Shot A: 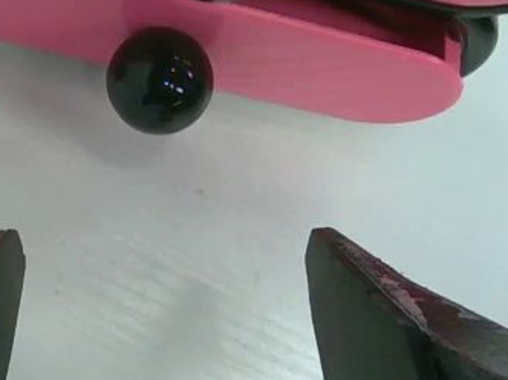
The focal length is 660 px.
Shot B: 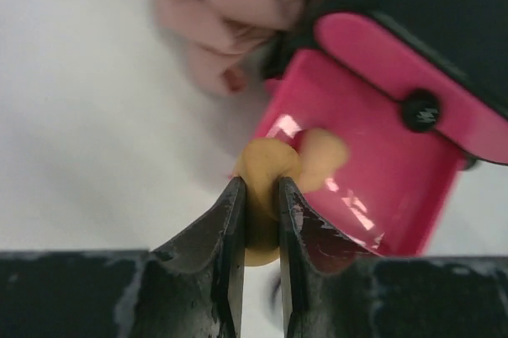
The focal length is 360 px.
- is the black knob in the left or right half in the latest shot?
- right
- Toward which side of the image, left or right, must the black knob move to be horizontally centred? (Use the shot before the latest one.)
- right
